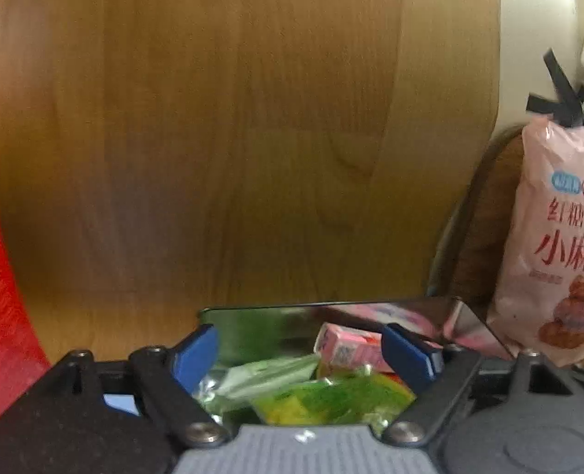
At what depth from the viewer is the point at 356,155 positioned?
214 millimetres

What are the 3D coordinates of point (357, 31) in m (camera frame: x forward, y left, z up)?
(0.172, -0.037, 0.120)

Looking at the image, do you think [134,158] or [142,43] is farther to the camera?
[134,158]

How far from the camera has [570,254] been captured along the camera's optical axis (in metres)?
0.211

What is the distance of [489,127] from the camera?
0.207 meters

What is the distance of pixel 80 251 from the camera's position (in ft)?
0.710

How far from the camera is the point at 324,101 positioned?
192 mm

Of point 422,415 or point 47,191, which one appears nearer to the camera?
point 422,415

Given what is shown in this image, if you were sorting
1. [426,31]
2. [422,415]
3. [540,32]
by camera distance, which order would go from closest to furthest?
[422,415]
[426,31]
[540,32]

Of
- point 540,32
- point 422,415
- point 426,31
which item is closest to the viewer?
point 422,415

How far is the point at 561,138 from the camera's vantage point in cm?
20.2

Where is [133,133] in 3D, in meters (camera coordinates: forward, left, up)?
(0.185, 0.096, 0.063)

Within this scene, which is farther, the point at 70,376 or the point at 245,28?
the point at 245,28

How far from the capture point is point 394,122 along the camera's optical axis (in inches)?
8.03

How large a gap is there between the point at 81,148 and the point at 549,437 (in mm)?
249

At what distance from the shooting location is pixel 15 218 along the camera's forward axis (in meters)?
0.192

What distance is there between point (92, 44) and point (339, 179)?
182 millimetres

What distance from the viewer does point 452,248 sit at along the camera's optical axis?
287 millimetres

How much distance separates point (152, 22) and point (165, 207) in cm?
11.8

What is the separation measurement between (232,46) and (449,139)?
0.502 feet

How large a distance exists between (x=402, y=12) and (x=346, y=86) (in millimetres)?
62

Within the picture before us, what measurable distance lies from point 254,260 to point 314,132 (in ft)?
0.332

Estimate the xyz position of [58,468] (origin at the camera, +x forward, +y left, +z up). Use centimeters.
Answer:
(4.0, 4.2, -4.0)
